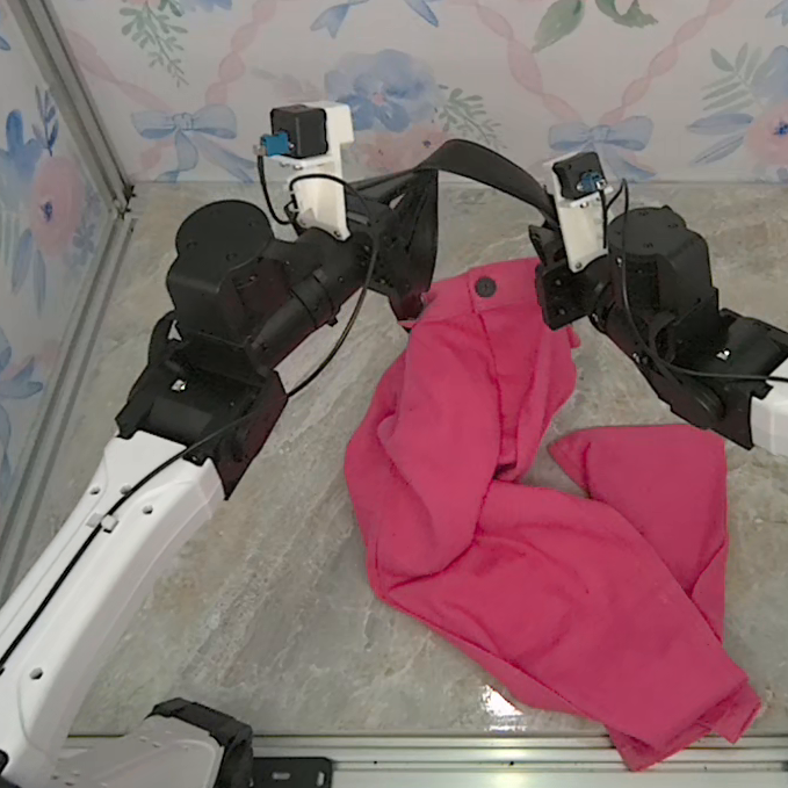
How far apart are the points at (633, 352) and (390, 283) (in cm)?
19.1
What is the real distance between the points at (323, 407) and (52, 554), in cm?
54.9
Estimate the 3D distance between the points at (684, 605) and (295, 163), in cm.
56.5
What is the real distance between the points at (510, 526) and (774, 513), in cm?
29.6
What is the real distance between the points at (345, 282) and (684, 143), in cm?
74.6
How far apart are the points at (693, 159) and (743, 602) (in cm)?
62.2
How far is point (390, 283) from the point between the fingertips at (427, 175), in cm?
10.9
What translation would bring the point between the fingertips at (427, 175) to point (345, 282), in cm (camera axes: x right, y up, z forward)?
-5.3, -8.3, -7.3
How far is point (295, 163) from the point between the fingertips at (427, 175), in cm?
13.5
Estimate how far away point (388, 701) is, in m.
0.82
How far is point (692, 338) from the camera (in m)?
0.61
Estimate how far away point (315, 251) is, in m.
0.60
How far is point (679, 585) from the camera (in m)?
0.84
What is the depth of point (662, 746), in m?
0.78
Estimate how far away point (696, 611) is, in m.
0.83
